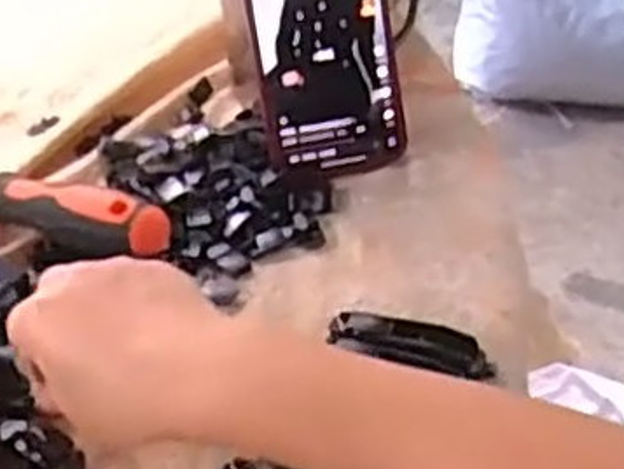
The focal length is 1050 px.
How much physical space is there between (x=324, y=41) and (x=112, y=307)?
21.3 cm

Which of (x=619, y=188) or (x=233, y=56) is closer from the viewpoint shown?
(x=233, y=56)

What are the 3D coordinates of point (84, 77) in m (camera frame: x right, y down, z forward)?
(-0.136, -0.095, 0.650)

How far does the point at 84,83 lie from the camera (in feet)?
2.12

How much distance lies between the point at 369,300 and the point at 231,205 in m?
0.09

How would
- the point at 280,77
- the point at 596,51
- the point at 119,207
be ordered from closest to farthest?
the point at 119,207 < the point at 280,77 < the point at 596,51

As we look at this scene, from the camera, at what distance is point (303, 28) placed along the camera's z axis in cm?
55.0

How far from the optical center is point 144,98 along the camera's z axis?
2.036 ft

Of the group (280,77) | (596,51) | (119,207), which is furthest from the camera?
(596,51)

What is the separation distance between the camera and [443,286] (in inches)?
19.79

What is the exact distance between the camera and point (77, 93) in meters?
0.64

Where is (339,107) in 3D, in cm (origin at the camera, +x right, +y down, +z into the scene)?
(1.5, -6.8, 56.0)

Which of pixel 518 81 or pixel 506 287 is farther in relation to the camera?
pixel 518 81

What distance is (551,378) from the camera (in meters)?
0.81

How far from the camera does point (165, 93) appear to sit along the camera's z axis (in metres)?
0.62

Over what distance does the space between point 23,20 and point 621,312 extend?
94.5 centimetres

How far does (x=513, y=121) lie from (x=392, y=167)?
3.594 feet

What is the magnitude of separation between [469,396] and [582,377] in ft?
1.57

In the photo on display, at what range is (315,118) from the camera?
56.0cm

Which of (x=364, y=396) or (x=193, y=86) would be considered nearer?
(x=364, y=396)

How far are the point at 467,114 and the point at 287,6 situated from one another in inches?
5.01

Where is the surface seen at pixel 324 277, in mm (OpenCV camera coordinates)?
(6, 21, 515)

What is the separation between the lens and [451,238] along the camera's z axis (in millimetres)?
530
